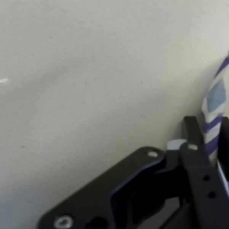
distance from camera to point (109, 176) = 10.7 cm
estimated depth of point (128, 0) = 15.0 cm
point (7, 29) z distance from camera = 14.5 cm
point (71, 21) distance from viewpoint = 14.8 cm
